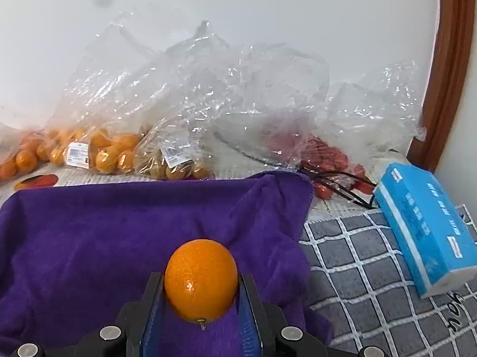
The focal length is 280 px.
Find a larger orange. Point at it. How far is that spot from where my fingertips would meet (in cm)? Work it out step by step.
Where the fingertips would meet: at (203, 287), depth ≈ 12.9 cm
Larger orange: at (201, 273), depth ≈ 10.6 cm
Forward = object depth − fingertip depth = 10.6 − 12.9 = -2.3 cm
Right of the fingertips ≈ -0.1 cm
Down from the fingertips ≈ -1.2 cm
Total distance = √(forward² + right² + down²) = √((-2.3)² + (-0.1)² + (-1.2)²) = 2.6 cm
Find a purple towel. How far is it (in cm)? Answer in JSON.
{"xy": [70, 252], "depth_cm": 28.2}
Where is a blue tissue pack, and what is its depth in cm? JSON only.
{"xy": [433, 238], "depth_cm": 20.0}
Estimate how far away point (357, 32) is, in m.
0.329
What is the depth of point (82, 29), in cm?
34.2
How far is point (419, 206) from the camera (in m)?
0.227
